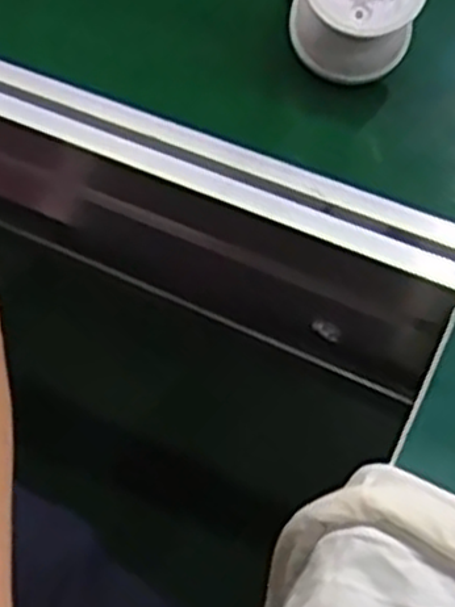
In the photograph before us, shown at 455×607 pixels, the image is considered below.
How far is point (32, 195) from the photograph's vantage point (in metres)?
0.493

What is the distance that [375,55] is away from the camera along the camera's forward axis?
0.452m

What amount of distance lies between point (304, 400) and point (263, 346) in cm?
3.2

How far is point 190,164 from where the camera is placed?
43.6 centimetres

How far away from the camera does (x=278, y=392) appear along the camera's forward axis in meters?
0.458

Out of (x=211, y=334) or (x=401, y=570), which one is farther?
(x=211, y=334)

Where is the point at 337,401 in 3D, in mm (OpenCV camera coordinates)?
(50, 44, 438)

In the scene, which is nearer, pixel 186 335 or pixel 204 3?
pixel 186 335

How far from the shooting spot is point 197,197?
17.16 inches

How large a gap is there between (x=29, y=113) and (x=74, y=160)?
0.107 ft

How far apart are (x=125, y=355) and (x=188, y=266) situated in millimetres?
66

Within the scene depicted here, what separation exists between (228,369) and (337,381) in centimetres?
6.1

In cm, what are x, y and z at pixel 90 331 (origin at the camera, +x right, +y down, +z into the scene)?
(-7.5, 1.5, 50.6)

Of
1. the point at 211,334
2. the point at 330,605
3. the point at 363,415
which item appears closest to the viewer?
the point at 330,605

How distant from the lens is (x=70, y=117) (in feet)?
1.491

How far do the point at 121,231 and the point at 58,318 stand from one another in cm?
6.8

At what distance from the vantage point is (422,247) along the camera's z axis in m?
0.417

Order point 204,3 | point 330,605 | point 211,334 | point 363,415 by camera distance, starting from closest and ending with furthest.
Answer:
1. point 330,605
2. point 363,415
3. point 211,334
4. point 204,3

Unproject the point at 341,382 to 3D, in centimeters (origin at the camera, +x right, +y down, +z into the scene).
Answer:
(5.1, 3.5, 43.4)

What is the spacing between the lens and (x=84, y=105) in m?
0.459

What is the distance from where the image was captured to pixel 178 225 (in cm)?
45.3
